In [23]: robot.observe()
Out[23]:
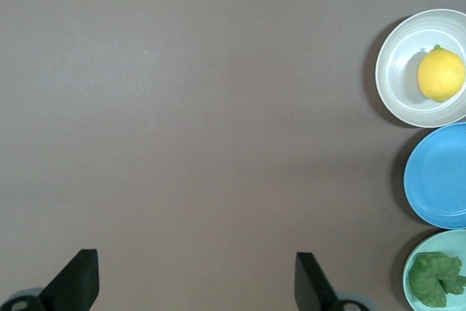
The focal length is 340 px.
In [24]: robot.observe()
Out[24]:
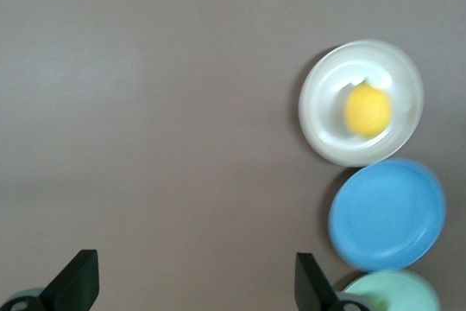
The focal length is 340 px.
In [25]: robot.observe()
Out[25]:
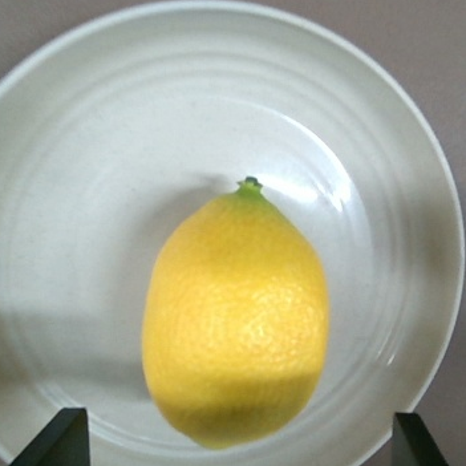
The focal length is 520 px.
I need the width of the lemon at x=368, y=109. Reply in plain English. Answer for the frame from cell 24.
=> Best guess: 2.9in.
